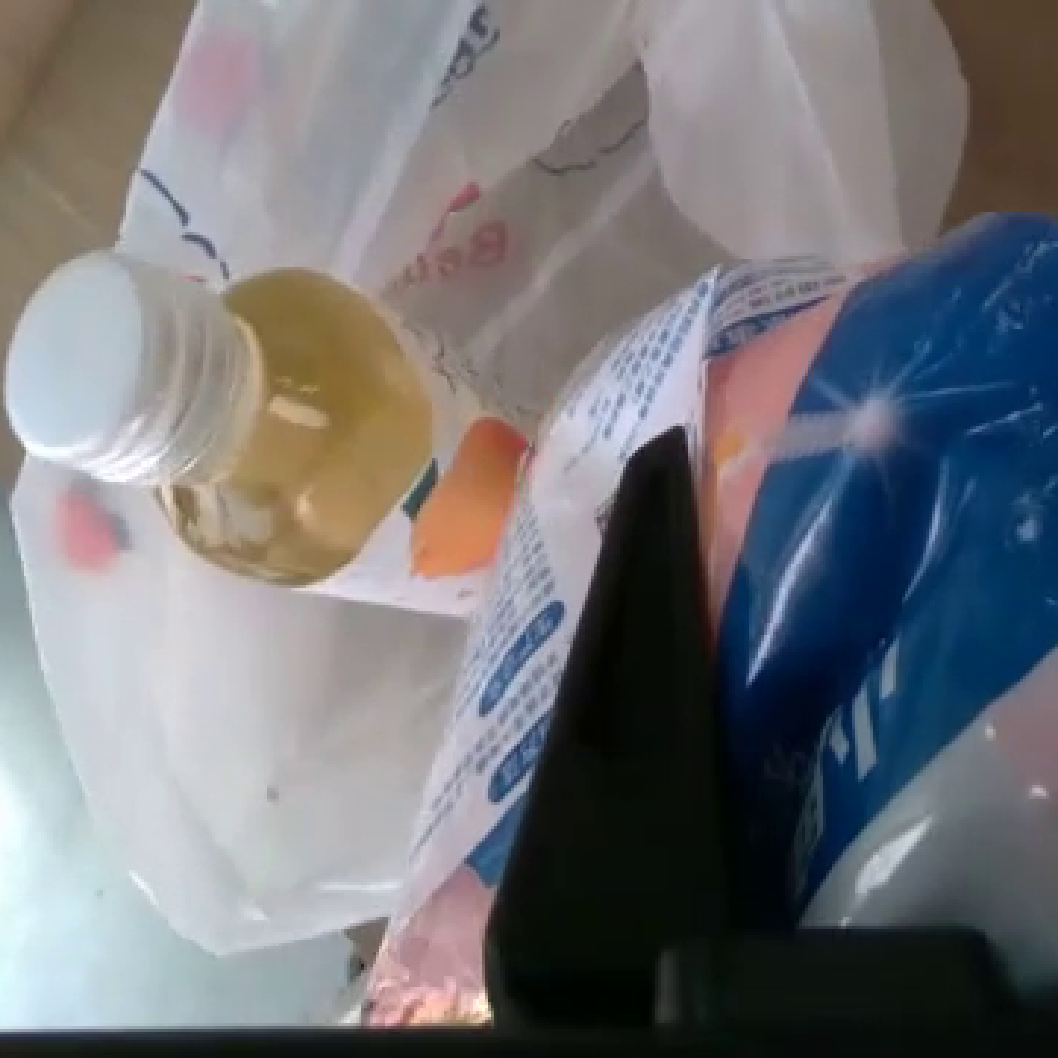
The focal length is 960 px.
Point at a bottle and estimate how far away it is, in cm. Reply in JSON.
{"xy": [248, 398], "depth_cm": 18.0}
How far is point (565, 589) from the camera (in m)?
0.133
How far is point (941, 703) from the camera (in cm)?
7.3
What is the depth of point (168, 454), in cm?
17.3
